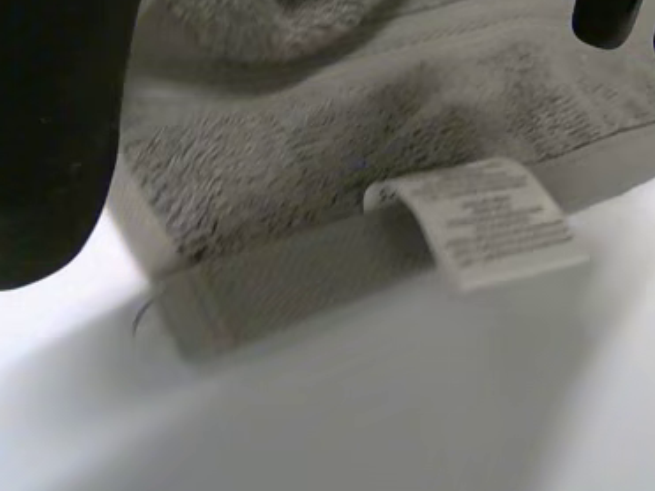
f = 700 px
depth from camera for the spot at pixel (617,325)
~179 mm
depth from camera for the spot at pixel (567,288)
~184 mm
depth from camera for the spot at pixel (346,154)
~192 mm
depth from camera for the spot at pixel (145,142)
~179 mm
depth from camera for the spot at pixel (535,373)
~163 mm
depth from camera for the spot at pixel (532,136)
~222 mm
